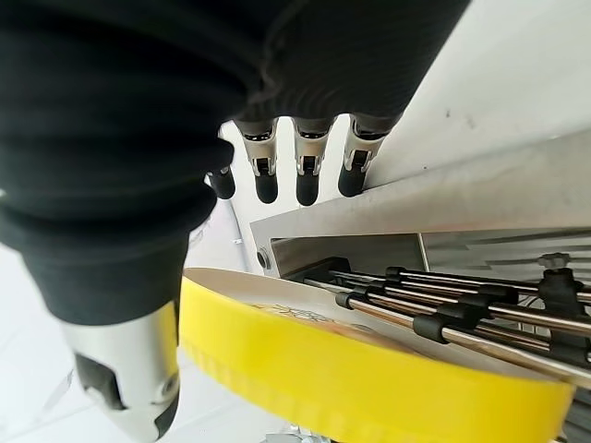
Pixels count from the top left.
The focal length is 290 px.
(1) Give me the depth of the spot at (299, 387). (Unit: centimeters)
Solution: 9.5 centimetres
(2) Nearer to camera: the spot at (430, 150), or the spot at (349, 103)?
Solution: the spot at (349, 103)
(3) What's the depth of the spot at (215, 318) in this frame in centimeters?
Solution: 11.9 centimetres
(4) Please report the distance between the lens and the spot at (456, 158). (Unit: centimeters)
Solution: 11.8 centimetres
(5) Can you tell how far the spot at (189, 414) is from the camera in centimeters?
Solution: 46.9 centimetres
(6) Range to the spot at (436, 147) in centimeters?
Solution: 12.5 centimetres
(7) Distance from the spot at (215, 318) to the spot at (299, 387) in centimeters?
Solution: 4.3 centimetres
